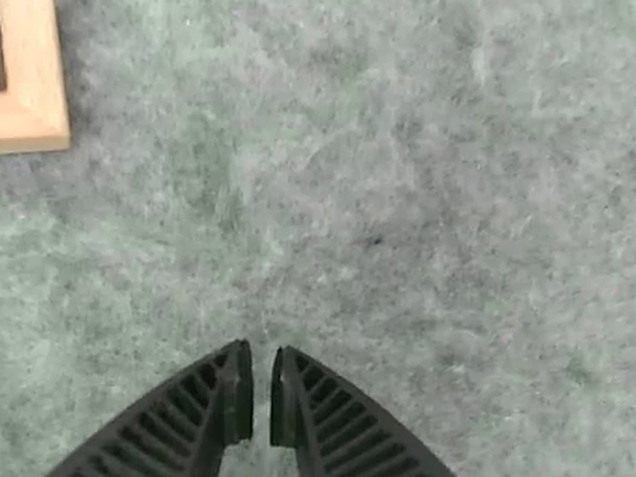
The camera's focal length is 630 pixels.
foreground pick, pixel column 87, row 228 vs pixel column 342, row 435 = pixel column 342, row 435
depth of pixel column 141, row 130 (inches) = 6
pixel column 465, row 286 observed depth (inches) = 6
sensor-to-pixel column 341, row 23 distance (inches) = 6
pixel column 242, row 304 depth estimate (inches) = 6
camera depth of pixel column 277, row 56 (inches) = 6
